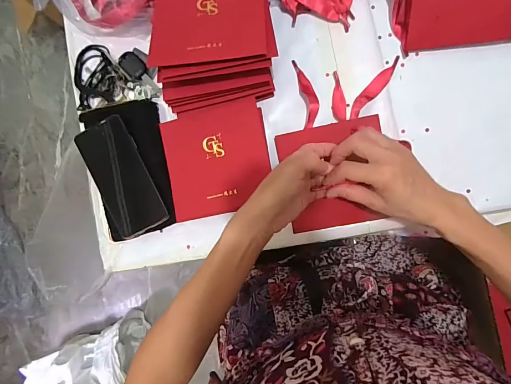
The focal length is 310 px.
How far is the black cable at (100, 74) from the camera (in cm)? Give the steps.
Edge pixels: (91, 44), (91, 108)
True span ~ 9.9 cm
Span in the image = 108 - 44 = 64 px
Depth = focal length * true span / span in the image = 310 * 9.9 / 64 = 48.0 cm
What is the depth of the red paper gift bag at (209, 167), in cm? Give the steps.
Edge pixels: (207, 107), (228, 213)
True span ~ 14.8 cm
Span in the image = sqrt((228 - 207)**2 + (213 - 107)**2) = 108 px
Depth = focal length * true span / span in the image = 310 * 14.8 / 108 = 42.5 cm
